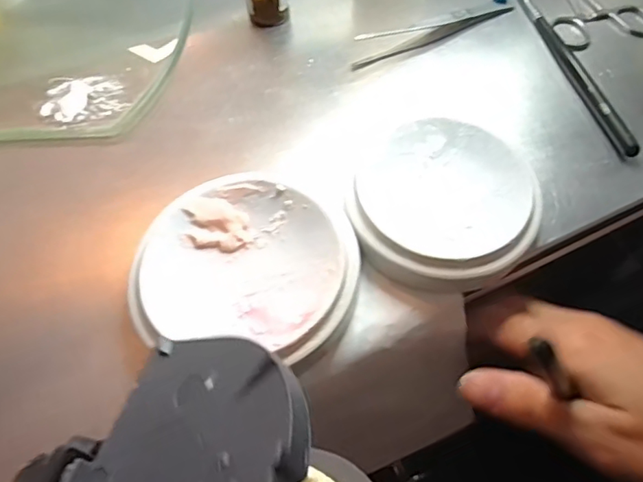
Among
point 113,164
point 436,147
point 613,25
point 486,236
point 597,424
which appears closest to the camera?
point 597,424

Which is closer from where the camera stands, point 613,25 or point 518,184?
point 518,184

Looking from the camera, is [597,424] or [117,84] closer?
[597,424]

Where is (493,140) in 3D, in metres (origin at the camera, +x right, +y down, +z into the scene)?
(0.084, -0.049, 0.256)

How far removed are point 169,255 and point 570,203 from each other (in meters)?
0.191

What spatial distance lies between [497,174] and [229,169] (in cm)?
13.2

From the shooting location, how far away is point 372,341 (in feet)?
0.762

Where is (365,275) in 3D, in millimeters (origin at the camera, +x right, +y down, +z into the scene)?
(20, 14, 243)

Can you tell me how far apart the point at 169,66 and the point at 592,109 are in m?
0.243

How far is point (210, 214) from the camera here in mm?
243

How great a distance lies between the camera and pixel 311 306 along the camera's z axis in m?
0.219

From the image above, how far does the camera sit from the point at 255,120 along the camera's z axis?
293 mm

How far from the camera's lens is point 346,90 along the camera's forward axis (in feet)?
0.989

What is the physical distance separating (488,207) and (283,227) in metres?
0.094

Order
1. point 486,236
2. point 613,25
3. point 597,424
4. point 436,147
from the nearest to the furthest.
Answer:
point 597,424, point 486,236, point 436,147, point 613,25

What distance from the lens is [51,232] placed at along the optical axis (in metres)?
0.279

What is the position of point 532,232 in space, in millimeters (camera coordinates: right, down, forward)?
(93, -4, 234)

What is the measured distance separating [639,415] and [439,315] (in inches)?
3.28

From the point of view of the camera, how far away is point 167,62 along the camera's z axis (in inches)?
12.47

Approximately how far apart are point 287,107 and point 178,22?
101mm

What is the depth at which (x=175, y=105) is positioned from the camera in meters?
0.300

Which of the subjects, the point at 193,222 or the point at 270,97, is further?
the point at 270,97

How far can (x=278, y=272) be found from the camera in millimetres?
236
